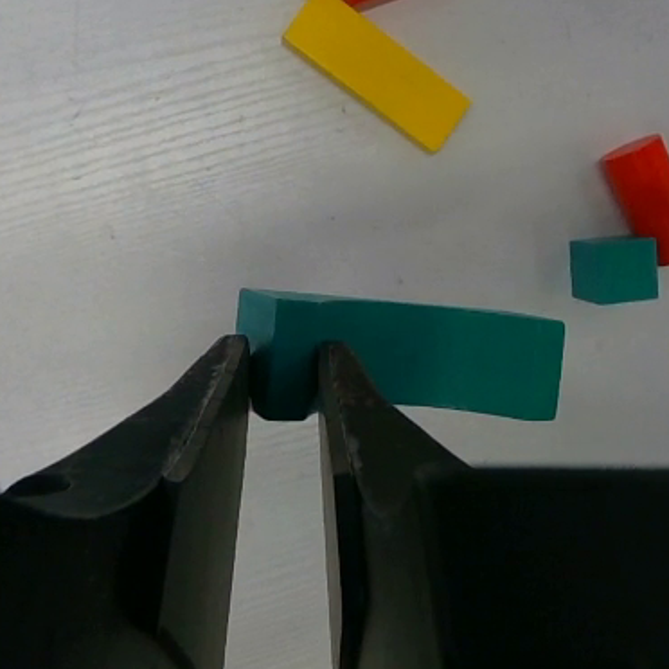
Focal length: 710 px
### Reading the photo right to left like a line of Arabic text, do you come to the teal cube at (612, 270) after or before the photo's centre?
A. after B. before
B. before

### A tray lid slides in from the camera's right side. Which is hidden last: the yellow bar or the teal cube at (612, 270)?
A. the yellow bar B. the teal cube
A. the yellow bar

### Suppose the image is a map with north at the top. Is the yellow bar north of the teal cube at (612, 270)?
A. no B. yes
B. yes

